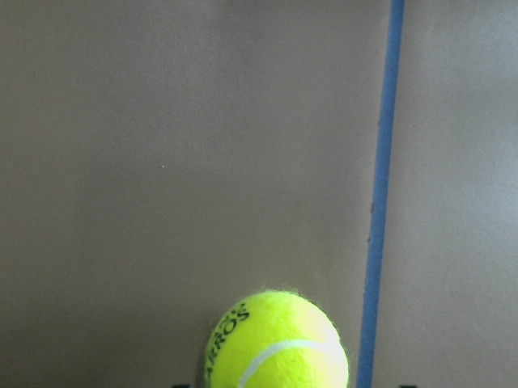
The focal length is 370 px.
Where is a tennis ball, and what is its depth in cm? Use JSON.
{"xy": [276, 341], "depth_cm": 15.7}
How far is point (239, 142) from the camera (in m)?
0.226
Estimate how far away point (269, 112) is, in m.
0.232
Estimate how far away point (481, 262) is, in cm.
25.8
